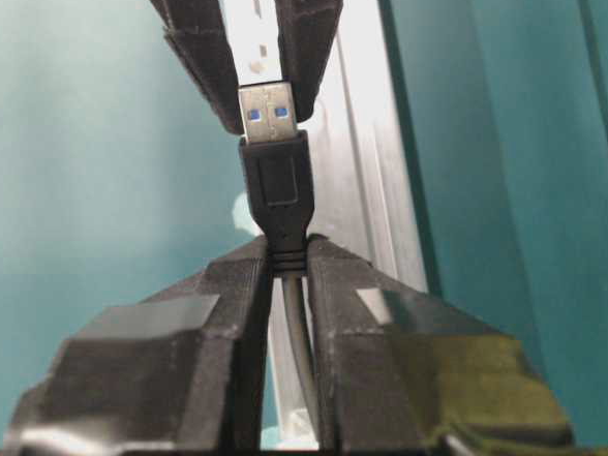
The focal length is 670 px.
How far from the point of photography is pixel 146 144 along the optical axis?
11.25 inches

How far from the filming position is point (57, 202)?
28.3 centimetres

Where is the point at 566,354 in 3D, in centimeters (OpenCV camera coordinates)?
(10.2, 4.9, 26.3)

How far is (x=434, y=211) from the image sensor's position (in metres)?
0.27

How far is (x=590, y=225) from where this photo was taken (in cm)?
27.1

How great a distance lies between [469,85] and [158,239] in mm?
145

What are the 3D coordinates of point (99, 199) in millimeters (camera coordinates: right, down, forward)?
(-86, -12, 282)

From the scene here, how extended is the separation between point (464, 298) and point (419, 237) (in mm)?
30

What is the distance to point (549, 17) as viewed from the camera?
0.945 feet

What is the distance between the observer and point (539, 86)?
0.927 feet

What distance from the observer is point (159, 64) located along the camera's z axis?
292mm

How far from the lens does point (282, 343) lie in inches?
9.83

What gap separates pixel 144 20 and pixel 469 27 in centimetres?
14.1

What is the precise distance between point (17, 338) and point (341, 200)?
14.4 centimetres
